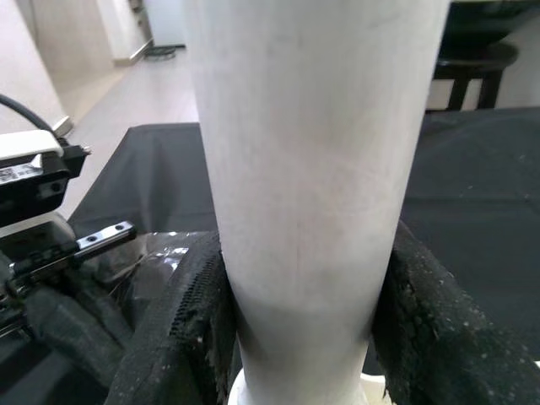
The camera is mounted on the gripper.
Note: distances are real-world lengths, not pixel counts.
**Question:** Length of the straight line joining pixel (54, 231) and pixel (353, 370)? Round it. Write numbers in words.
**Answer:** Nineteen centimetres

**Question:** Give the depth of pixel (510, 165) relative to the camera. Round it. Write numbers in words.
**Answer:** Thirty-seven centimetres

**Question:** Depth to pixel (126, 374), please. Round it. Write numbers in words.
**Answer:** Five centimetres

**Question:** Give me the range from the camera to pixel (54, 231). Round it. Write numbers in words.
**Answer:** Twenty centimetres

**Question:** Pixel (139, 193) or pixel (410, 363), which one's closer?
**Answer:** Pixel (410, 363)

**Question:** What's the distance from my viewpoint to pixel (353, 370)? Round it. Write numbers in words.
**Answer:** Eight centimetres

